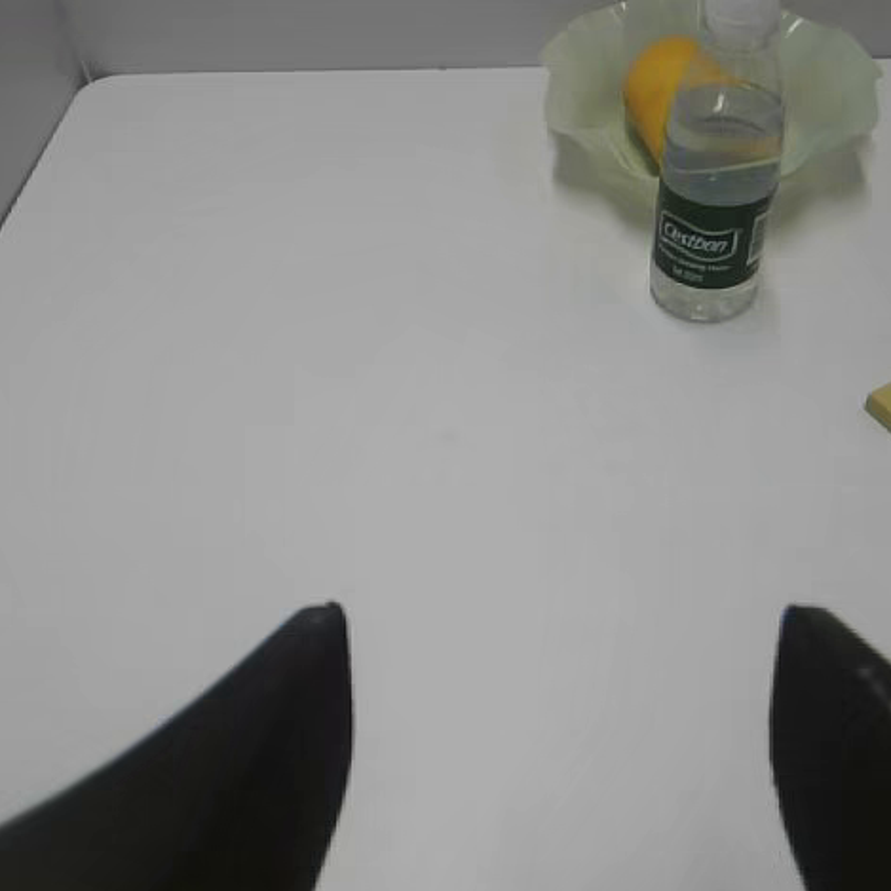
(1) What lateral offset do the fingertips have to make up to be aligned with the bottle at (724, 118)?
Solution: Right 8.1 centimeters
(2) wrist camera vertical offset from the gripper axis to the bottle at (724, 118)
Solution: Up 4.9 centimeters
(3) how far ahead along the gripper direction is the bottle at (724, 118)
Solution: 35.0 centimeters
